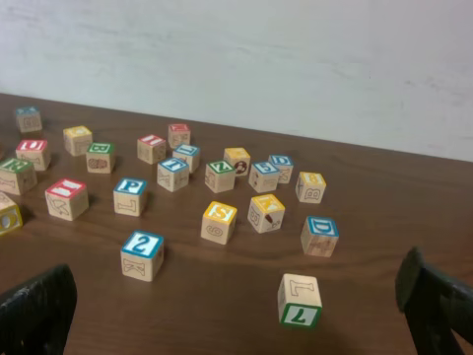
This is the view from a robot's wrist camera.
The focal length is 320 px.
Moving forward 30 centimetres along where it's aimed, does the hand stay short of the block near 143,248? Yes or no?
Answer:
No
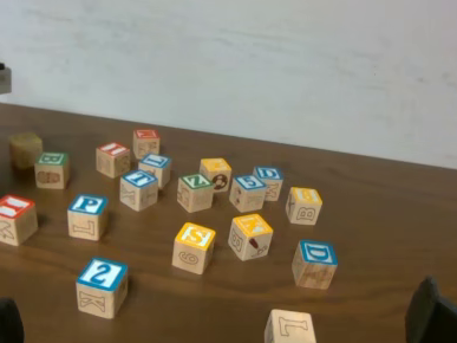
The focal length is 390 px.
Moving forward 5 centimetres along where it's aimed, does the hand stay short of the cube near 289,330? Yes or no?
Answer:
Yes
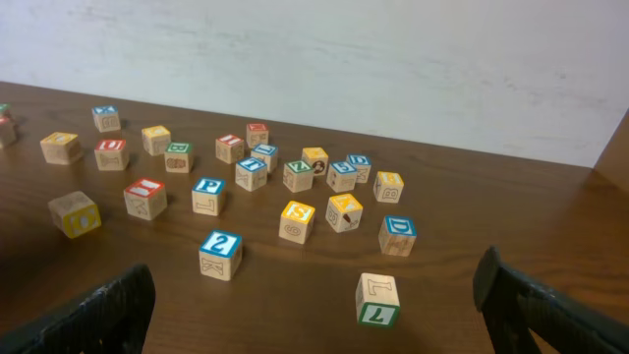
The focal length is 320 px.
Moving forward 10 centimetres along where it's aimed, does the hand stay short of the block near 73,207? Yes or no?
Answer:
Yes
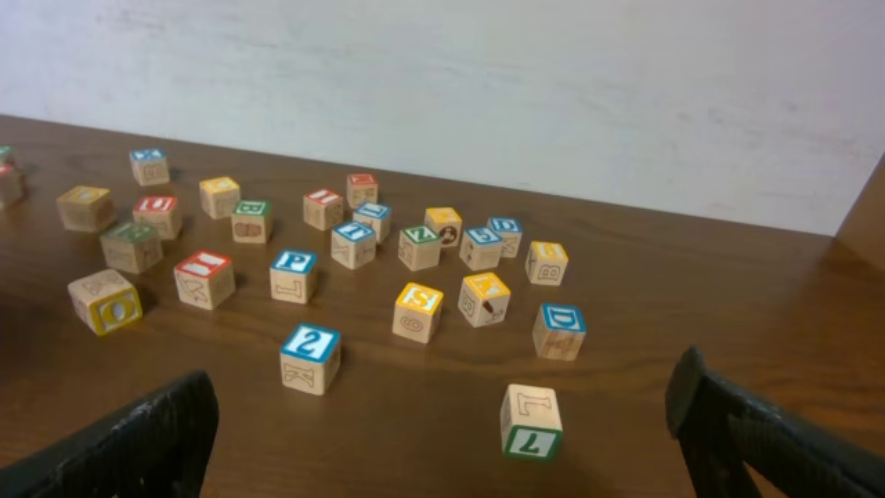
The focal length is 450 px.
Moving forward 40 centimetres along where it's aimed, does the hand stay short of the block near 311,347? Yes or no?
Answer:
No
